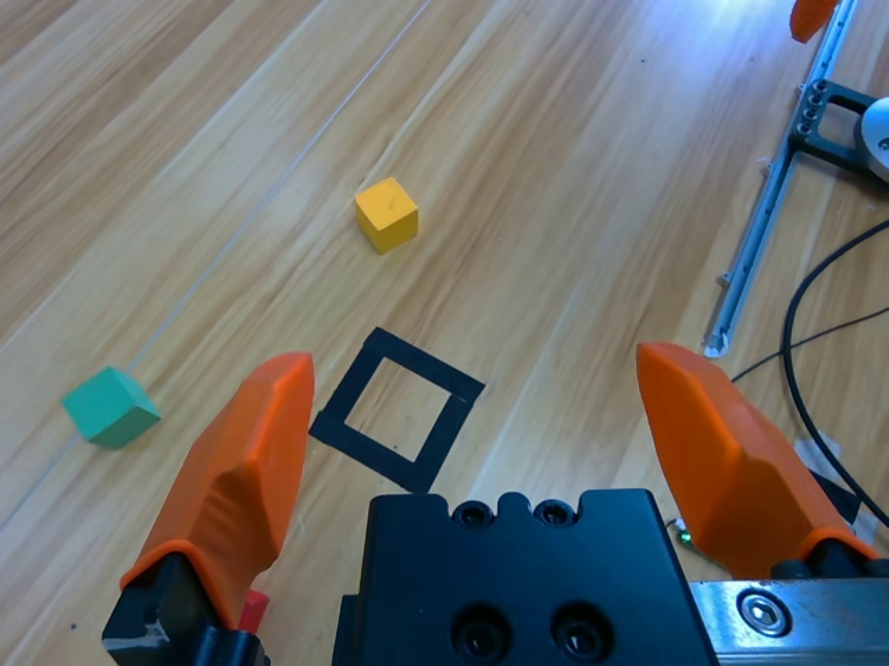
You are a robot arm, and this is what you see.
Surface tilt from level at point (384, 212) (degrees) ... 3
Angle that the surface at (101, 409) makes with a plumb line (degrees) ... 89
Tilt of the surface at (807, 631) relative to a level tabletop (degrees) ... 34
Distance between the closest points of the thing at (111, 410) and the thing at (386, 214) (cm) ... 20.8
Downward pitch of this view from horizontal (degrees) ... 68
